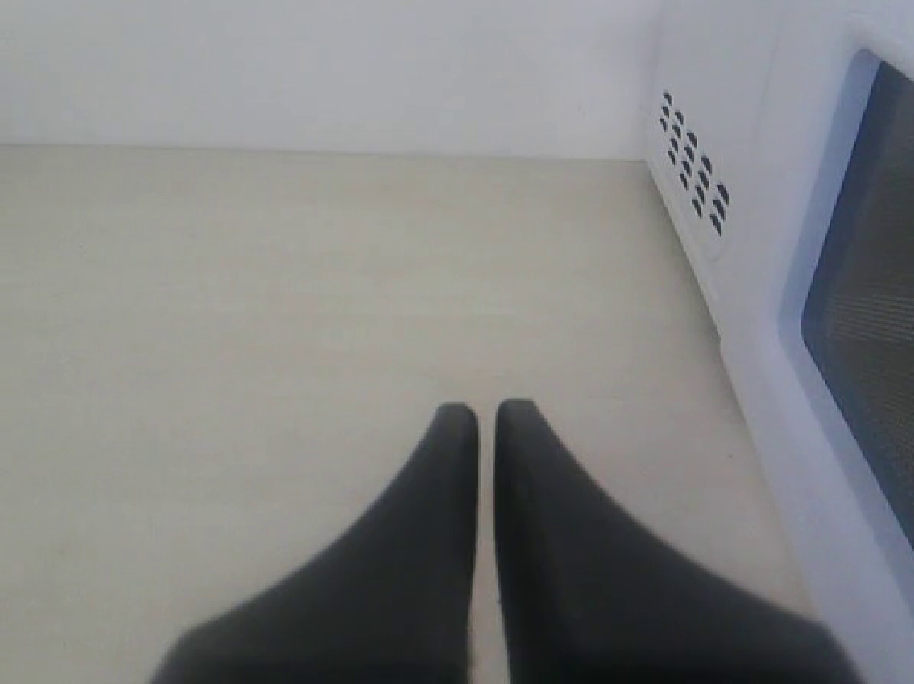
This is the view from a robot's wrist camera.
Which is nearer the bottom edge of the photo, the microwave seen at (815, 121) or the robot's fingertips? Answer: The robot's fingertips.
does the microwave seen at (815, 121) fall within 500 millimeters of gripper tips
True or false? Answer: True.
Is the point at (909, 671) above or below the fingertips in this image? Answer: Below.
